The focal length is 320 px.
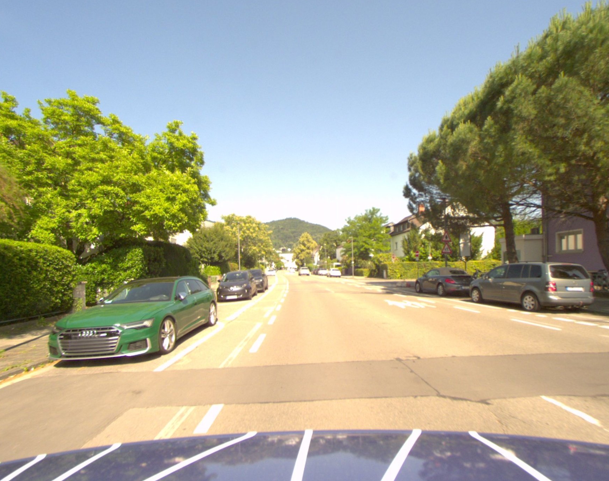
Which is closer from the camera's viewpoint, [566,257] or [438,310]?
[438,310]

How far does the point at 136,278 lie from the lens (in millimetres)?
13939

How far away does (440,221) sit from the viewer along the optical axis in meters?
21.3

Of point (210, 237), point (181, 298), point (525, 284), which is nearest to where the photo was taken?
point (181, 298)

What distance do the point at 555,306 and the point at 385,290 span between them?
499 inches

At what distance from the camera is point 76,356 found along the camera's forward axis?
16.4ft

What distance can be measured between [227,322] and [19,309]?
5.37 metres

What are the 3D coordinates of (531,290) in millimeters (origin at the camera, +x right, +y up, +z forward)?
(7229, -1595, 9926)

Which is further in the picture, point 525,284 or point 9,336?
point 525,284

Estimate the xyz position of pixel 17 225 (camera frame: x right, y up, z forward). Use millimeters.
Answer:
(-5667, 277, 6478)

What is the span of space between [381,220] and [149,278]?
4016cm

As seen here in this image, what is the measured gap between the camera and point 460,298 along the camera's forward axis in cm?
1571

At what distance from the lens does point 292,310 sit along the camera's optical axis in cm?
1227

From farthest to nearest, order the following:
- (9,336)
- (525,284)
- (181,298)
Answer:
(525,284)
(9,336)
(181,298)

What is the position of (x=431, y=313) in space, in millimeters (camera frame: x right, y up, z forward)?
(4378, -2541, 10750)

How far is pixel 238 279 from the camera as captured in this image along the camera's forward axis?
16.9 meters

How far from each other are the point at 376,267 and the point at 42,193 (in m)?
35.8

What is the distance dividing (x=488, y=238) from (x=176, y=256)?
40834 millimetres

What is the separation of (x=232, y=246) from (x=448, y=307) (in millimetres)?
24584

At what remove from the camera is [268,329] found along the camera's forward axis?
28.4 ft

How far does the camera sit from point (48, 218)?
13.5m

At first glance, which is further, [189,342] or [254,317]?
[254,317]

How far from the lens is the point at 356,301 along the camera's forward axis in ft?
49.0
